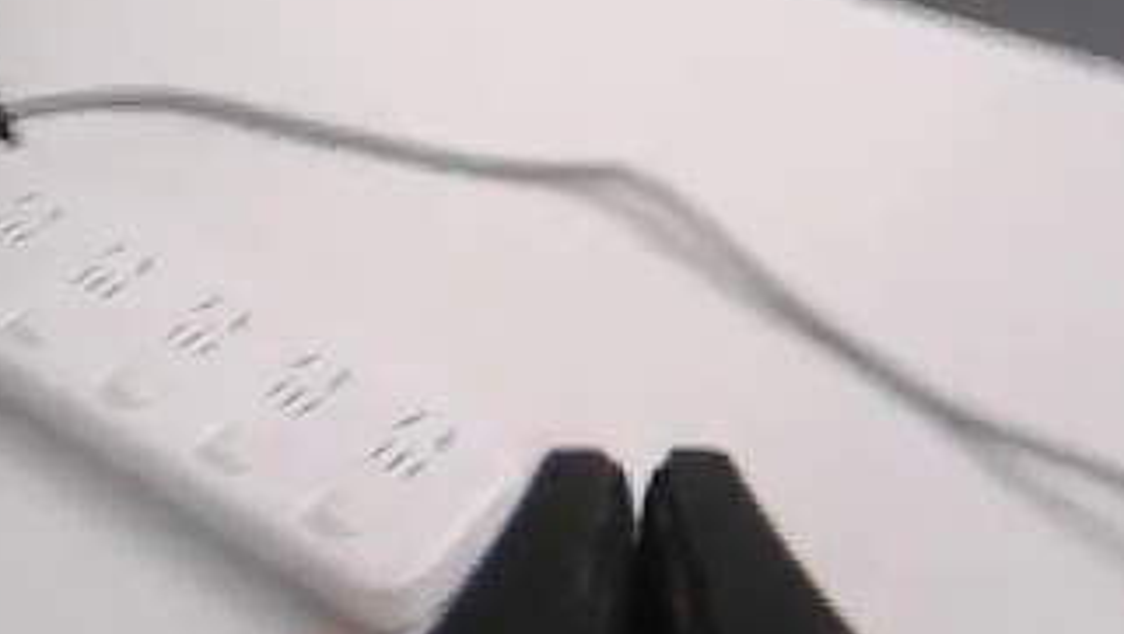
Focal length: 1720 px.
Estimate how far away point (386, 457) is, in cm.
52.5
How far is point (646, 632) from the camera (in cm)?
10.0
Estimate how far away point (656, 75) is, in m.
0.714
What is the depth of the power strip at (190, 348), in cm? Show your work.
Physical size ≈ 7.4 cm
Edges: (118, 464), (237, 274)
Apparent size = √((237 - 118)² + (464 - 274)²) = 224 px
Distance from the camera = focal length × physical size / apparent size = 1720 × 7.4 / 224 = 56.8 cm
